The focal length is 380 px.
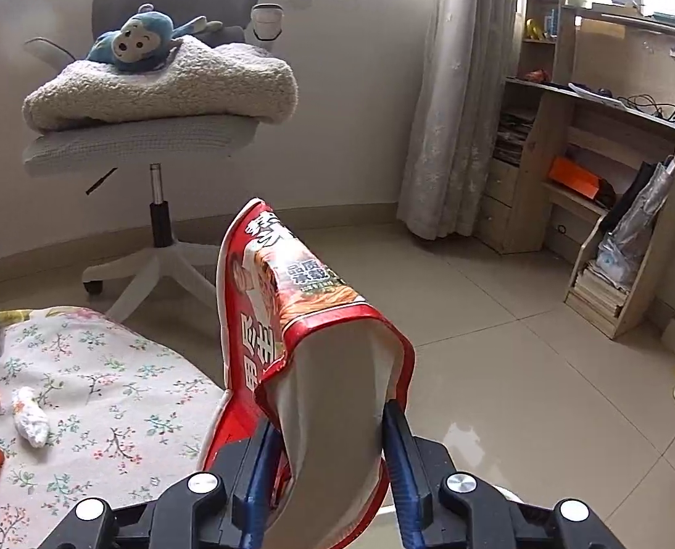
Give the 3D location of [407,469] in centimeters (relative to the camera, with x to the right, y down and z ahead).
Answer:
(1.6, 4.4, 7.8)

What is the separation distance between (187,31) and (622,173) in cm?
150.0

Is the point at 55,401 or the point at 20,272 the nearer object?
the point at 55,401

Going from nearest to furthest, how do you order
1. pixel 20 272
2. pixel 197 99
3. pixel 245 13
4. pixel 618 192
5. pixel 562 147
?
pixel 197 99, pixel 245 13, pixel 20 272, pixel 618 192, pixel 562 147

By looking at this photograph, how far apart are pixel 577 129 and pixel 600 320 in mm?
798

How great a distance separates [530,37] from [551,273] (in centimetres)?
111.0

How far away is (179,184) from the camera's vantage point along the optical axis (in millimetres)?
1227

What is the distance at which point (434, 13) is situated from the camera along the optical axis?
3.578 ft

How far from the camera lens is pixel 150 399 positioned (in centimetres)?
35.9

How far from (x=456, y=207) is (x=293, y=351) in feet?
4.614

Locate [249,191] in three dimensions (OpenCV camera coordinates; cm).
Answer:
(-31.8, -30.9, 134.8)

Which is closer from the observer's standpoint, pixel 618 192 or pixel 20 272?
pixel 20 272

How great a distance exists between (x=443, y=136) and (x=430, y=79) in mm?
215

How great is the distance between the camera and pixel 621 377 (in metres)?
0.838

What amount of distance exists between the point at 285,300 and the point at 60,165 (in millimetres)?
688

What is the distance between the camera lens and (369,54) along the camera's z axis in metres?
1.265

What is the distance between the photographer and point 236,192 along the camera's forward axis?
1331 millimetres

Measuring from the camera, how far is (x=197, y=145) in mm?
618

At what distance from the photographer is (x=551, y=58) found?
1.315 m

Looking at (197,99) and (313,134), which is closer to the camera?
(197,99)

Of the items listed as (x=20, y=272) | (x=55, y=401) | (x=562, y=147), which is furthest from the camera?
(x=562, y=147)

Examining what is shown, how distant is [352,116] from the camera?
1364 millimetres

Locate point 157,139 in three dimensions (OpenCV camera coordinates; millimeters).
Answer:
(-310, -242, 582)
